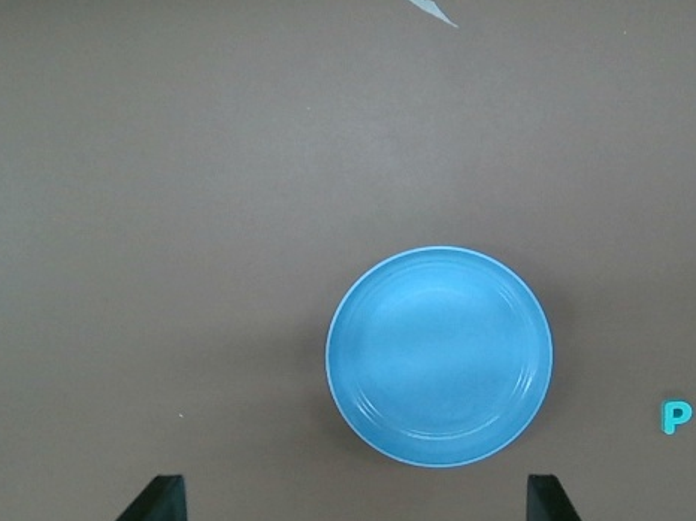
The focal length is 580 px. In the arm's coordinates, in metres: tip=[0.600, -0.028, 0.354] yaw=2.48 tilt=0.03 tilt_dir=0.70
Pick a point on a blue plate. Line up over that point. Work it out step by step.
Blue plate: pixel (438, 357)
Where the gripper would land: (385, 293)
Offset right in the image ≈ 0.045 m
Offset up in the image ≈ -0.060 m
Image right, in the arm's axes = (cos(yaw), sin(yaw)) = (cos(2.48), sin(2.48)) = (-0.789, 0.614)
Image up, in the arm's axes = (-sin(yaw), cos(yaw)) = (-0.614, -0.789)
Move = offset right × image right + offset up × image up = 0.045 × (-0.789, 0.614) + (-0.060) × (-0.614, -0.789) = (0.001, 0.075) m
Target = tip + move = (0.600, -0.028) + (0.001, 0.075) = (0.601, 0.047) m
Distance to move = √(0.001² + 0.075²) = 0.075 m
Lined up already (within 0.02 m)? 0.075 ≥ 0.02, so no
